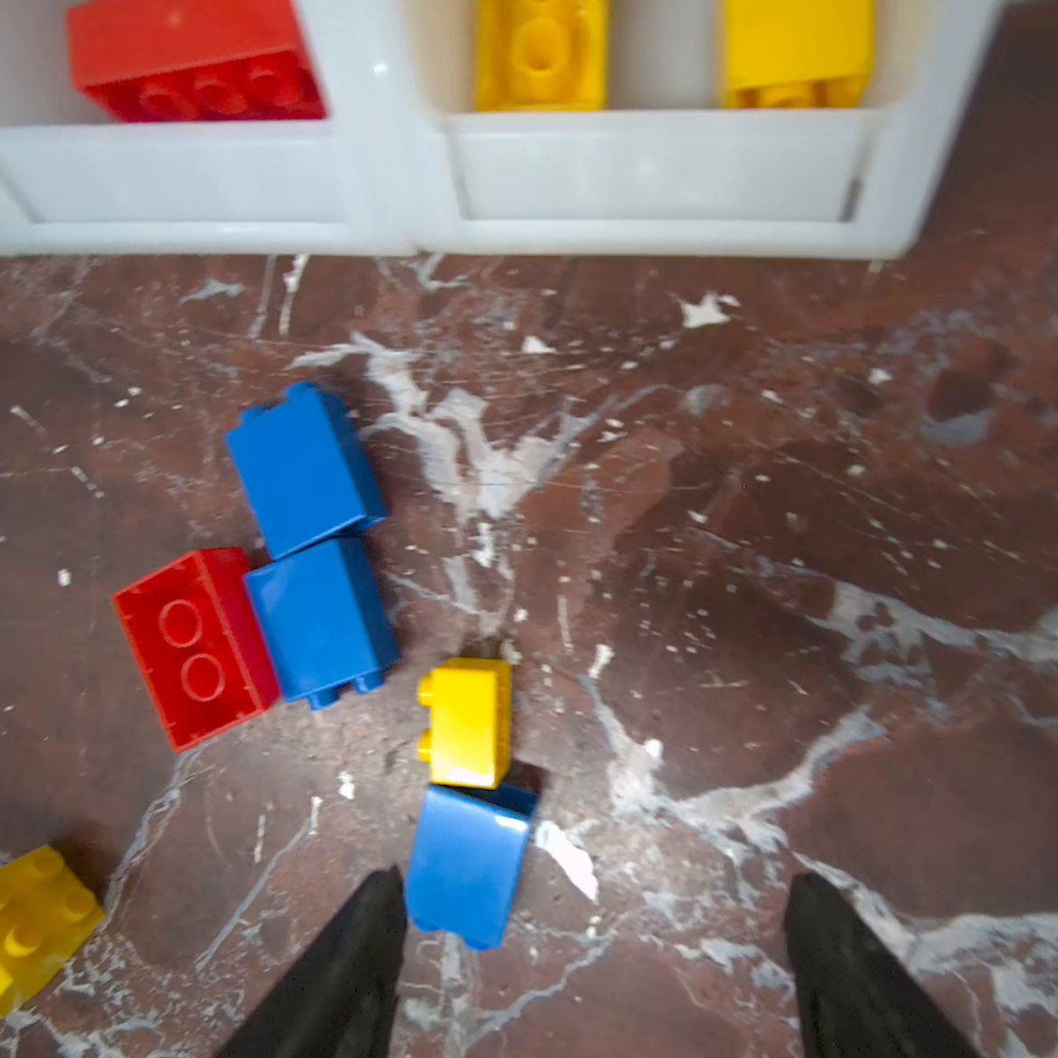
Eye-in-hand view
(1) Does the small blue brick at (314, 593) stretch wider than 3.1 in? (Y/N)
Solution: N.
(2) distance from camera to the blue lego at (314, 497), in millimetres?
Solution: 179 mm.
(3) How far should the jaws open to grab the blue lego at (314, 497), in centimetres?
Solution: 3.6 cm.
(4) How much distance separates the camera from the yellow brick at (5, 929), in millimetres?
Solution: 188 mm.
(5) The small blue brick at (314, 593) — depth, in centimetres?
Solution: 18.1 cm.
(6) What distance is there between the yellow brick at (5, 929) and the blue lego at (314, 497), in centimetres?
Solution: 15.8 cm.
